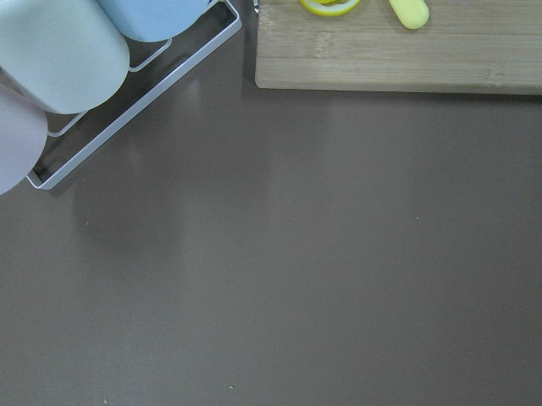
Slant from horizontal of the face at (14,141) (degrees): 77
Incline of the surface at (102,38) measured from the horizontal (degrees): 80
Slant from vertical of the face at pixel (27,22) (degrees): 18
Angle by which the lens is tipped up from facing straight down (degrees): 6
